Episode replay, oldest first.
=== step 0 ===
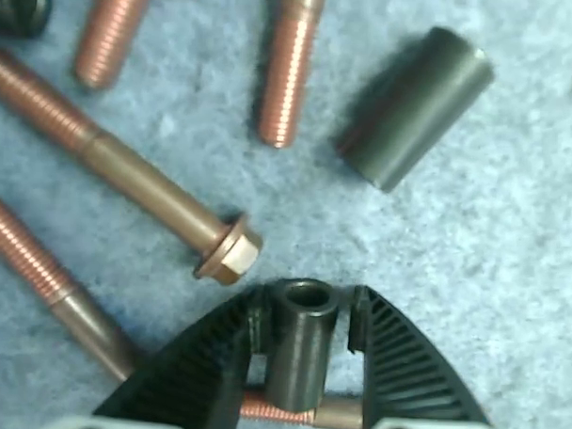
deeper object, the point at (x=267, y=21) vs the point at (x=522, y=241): the point at (x=522, y=241)
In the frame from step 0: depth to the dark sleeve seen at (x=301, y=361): 0.11 m
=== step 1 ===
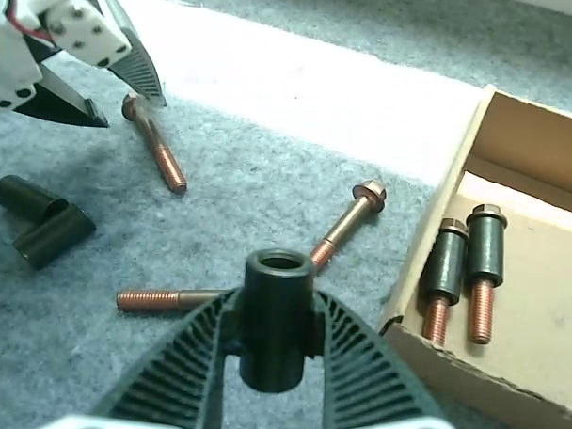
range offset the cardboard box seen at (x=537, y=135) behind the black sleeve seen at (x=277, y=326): 0.13 m
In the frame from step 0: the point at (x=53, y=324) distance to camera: 0.12 m
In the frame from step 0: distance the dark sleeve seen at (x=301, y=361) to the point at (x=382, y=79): 0.07 m
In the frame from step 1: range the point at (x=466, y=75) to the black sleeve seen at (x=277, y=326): 0.28 m
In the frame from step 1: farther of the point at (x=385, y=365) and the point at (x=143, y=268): the point at (x=143, y=268)
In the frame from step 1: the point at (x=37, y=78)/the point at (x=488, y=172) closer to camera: the point at (x=37, y=78)
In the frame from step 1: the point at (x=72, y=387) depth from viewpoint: 0.19 m
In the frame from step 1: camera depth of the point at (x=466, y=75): 0.32 m
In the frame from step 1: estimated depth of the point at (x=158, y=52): 0.32 m
